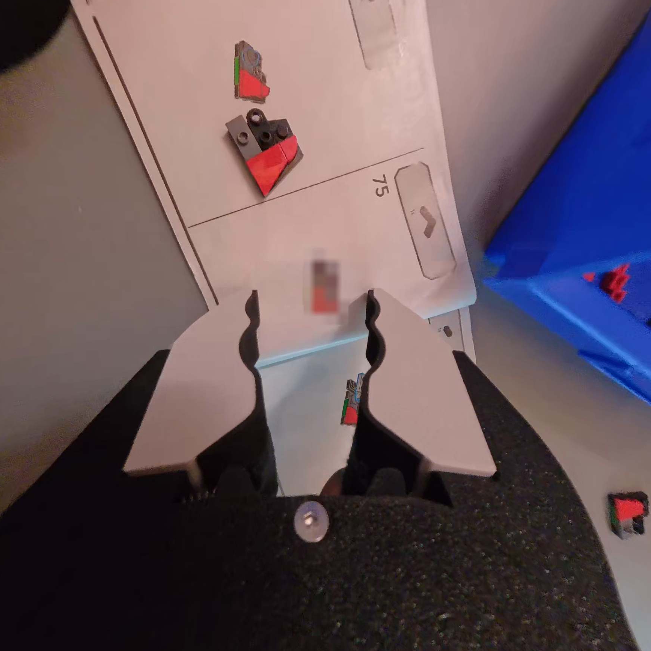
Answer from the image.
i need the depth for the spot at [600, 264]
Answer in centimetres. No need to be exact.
Roughly 8cm
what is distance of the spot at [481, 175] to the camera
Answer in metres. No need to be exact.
Roughly 0.15m
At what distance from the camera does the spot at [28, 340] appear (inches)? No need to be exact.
Roughly 5in
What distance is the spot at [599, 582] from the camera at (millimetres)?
Roughly 50mm
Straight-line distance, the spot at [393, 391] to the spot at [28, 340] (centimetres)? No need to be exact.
Roughly 17cm
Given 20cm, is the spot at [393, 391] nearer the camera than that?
Yes
